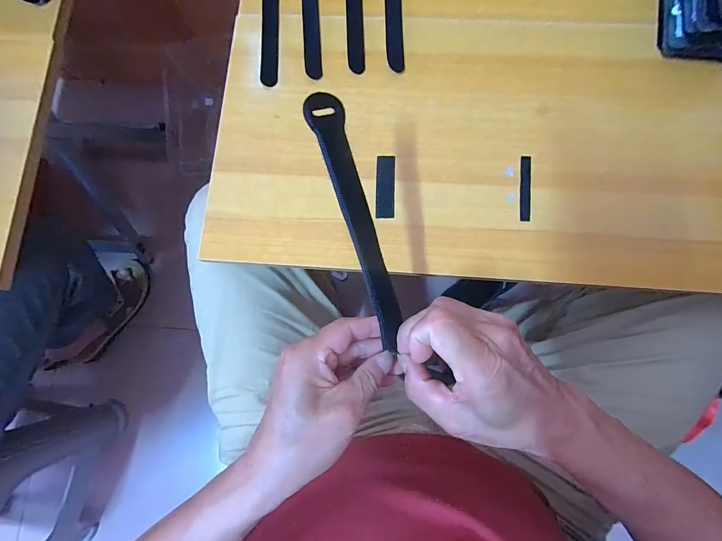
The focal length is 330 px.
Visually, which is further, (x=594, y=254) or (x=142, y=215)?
(x=142, y=215)

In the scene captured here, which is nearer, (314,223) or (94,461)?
(314,223)

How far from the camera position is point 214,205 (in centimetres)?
35.3

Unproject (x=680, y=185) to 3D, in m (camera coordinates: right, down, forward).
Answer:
(0.326, -0.087, 0.341)

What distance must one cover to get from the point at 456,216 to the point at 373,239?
130mm

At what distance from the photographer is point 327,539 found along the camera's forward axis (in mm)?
245

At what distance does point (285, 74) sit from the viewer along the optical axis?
0.379 m

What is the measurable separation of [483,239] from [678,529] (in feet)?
0.799

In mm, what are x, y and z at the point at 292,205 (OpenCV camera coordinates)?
(-72, -69, 352)

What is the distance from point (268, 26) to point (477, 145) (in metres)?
0.280

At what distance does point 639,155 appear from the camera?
0.347 m

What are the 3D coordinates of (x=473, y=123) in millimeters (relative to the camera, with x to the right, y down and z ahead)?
(120, -157, 356)

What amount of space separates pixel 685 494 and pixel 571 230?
0.220 meters

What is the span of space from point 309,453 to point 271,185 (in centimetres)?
26.0

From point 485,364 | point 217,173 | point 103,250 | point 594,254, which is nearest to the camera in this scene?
point 485,364

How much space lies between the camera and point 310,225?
35.2cm

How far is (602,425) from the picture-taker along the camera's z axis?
22.8 cm

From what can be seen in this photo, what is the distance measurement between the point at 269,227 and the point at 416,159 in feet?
0.555

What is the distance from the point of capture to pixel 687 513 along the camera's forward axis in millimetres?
215

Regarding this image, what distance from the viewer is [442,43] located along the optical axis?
373mm

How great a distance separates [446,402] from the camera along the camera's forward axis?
224mm

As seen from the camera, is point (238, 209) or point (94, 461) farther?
point (94, 461)

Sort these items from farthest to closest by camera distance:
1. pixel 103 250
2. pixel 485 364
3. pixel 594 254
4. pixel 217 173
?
pixel 103 250 → pixel 217 173 → pixel 594 254 → pixel 485 364
